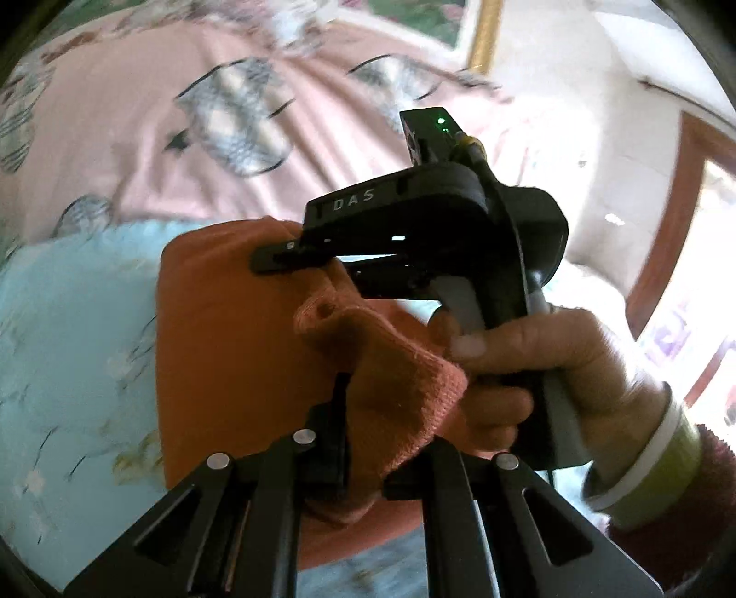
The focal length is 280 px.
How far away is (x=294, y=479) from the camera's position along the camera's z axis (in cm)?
6.2

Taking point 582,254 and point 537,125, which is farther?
point 582,254

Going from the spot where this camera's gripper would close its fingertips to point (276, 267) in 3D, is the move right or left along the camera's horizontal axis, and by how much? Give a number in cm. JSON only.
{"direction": "left", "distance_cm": 4.8}

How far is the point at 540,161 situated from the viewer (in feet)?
2.185

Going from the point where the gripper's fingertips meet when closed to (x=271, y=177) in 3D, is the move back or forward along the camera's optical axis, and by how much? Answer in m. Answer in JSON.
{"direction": "forward", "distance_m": 0.269}

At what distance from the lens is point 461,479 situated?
0.060 m

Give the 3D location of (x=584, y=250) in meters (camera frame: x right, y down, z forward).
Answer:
(1.351, -0.350, 1.311)

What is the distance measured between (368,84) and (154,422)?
57.2 cm

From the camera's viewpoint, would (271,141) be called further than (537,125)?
No

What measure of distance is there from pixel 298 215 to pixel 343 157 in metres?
0.127

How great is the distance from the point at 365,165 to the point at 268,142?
181 millimetres

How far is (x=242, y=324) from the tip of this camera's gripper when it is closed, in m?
0.069

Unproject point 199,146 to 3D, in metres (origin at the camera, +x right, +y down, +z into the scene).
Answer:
(-0.238, -0.238, 0.316)

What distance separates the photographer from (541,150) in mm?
687

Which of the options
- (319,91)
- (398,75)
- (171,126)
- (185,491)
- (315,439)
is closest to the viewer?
(185,491)

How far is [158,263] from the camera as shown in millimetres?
316

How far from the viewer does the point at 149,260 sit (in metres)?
0.313

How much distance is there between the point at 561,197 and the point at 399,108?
0.945 metres

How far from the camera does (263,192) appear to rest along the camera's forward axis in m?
0.411

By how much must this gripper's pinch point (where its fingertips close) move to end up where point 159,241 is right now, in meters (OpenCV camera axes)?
(-0.301, -0.135, 0.206)

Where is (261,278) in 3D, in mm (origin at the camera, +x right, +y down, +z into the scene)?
(-58, -17, 157)

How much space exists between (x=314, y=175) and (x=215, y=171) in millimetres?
164

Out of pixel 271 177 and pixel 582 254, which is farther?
pixel 582 254

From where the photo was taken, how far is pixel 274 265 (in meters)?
0.156

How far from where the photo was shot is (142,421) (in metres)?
0.171

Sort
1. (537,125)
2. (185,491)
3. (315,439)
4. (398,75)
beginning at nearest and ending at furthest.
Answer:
1. (185,491)
2. (315,439)
3. (398,75)
4. (537,125)

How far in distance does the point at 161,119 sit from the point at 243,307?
37.2 cm
